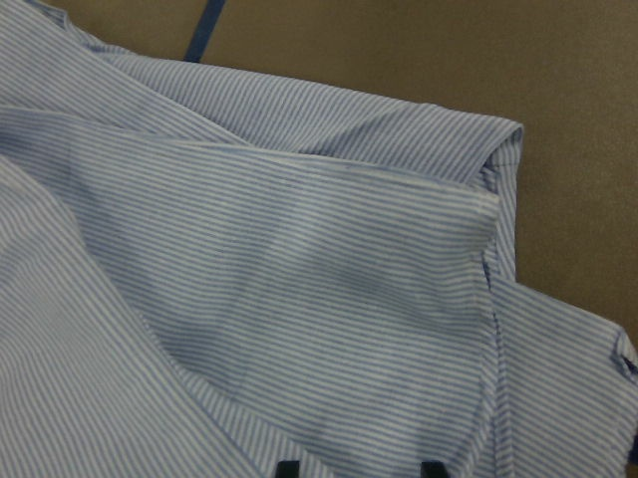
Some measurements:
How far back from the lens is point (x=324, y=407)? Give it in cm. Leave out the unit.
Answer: 18.2
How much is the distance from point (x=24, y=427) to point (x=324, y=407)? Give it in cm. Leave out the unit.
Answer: 11.9
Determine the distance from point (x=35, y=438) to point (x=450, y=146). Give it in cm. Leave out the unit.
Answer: 19.8
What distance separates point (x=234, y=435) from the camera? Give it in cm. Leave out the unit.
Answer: 17.5
